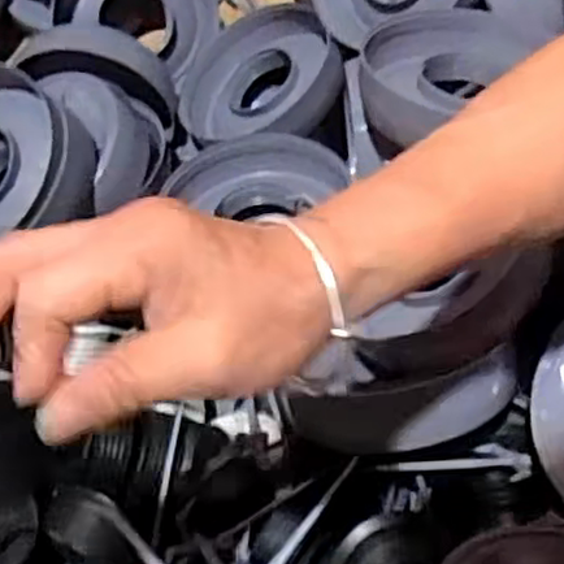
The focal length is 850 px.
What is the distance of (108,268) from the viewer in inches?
10.40

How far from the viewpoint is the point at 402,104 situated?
545mm

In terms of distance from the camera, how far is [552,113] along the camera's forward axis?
0.324 meters

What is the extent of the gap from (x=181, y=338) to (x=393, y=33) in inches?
16.84

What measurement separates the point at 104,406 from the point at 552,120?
19.6 centimetres

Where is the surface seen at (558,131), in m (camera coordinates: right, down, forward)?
(0.107, -0.058, 0.322)

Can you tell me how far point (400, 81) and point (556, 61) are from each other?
0.987ft

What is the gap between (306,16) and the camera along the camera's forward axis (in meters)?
0.776

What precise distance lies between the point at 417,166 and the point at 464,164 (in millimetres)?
18

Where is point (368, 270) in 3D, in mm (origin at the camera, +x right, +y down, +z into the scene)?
(30, -5, 298)

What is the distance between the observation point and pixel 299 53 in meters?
0.789

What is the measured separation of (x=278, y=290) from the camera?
0.914 ft

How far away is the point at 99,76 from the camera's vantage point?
70.8cm

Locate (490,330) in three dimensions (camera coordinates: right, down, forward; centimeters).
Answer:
(12.9, 2.8, 53.1)

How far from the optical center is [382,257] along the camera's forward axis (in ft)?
0.982

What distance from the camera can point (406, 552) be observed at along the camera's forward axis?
0.516 metres

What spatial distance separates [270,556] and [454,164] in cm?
30.5
